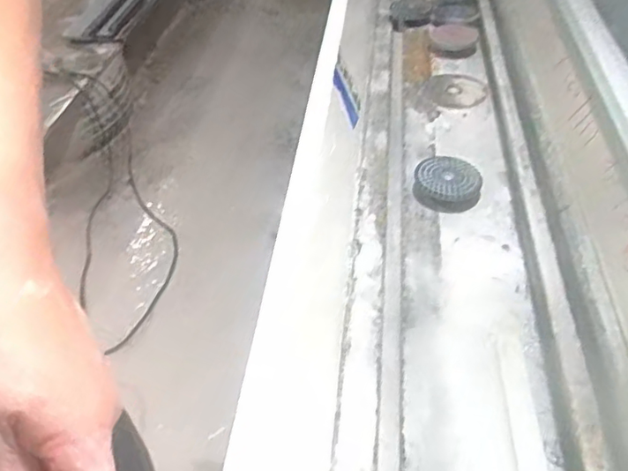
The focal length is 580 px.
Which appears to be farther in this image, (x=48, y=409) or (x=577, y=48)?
(x=577, y=48)

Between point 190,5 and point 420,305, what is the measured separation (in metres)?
2.450

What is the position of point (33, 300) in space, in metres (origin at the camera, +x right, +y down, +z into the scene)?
(-0.117, 0.027, 0.243)

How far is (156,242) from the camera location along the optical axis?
1.602 meters

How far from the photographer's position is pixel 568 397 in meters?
0.446

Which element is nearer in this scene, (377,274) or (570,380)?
(570,380)

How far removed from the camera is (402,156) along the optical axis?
0.760m

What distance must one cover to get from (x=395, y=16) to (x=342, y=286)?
63.9cm

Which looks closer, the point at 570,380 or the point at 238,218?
the point at 570,380

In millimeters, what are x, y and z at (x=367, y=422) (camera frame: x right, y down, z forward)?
(45, 159, 495)

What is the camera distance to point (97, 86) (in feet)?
5.786

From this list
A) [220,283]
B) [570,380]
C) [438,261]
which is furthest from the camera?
[220,283]

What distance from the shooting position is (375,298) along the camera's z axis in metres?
0.592

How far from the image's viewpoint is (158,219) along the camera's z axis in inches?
65.36

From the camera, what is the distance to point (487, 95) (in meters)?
0.851

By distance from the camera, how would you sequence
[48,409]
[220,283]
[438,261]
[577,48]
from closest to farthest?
[48,409], [438,261], [577,48], [220,283]

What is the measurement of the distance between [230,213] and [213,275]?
0.646 ft

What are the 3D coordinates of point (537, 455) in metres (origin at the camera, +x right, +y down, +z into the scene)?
(0.177, 0.175, 0.462)

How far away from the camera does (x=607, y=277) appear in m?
0.575

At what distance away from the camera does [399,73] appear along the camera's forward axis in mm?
913

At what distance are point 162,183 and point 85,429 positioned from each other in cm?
162.9

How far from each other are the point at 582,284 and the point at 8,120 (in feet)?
1.767

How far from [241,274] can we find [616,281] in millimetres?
1162
